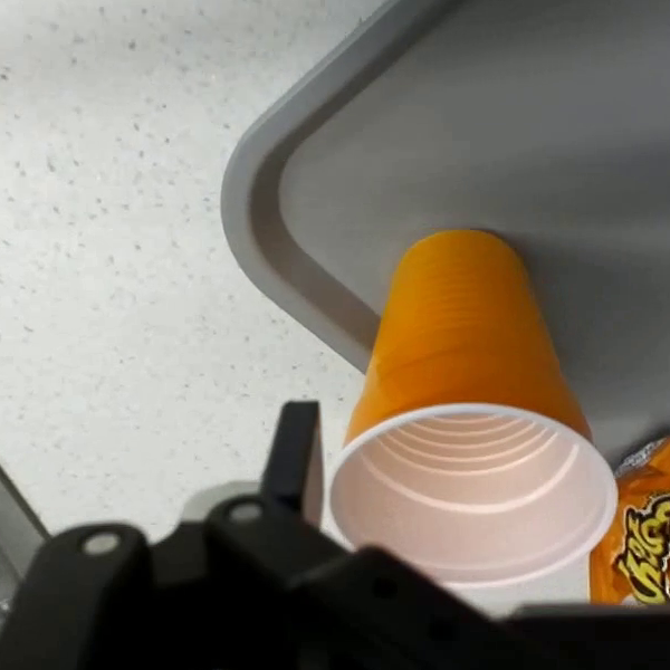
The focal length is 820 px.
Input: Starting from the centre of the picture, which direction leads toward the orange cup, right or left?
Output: Right
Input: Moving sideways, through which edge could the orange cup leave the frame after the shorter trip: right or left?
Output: Right
